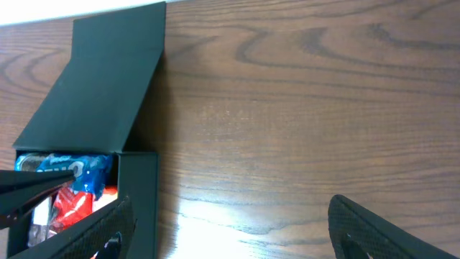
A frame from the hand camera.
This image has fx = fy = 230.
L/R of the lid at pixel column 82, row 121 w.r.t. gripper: left
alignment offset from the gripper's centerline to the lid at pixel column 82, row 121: left by 20.9 centimeters; down by 5.7 centimeters
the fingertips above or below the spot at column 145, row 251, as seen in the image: above
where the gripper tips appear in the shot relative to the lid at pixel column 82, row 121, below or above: below
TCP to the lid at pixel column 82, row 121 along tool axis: 23.1 centimeters
